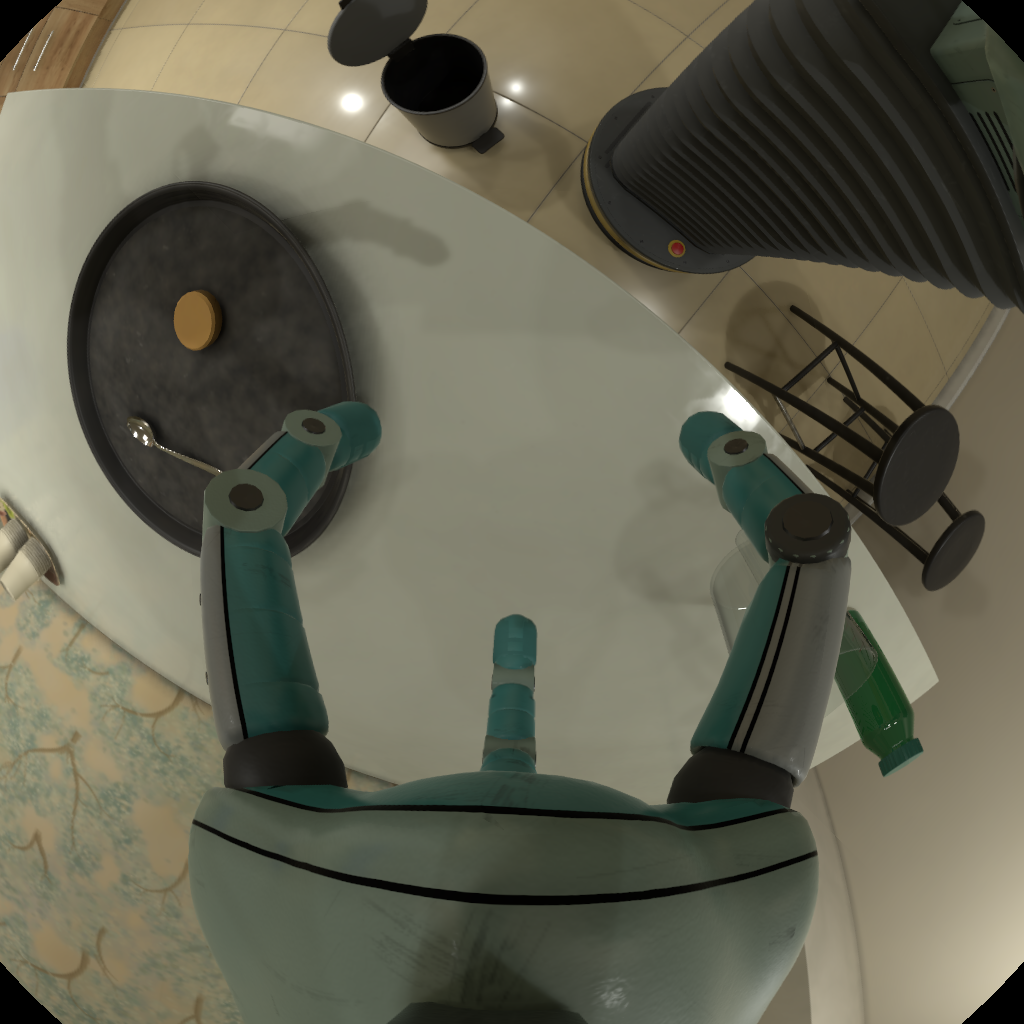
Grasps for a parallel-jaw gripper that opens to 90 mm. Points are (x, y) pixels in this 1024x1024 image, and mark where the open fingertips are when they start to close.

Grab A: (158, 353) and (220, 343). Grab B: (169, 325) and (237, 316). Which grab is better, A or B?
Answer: B

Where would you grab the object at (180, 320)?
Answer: [[193, 277], [209, 358]]

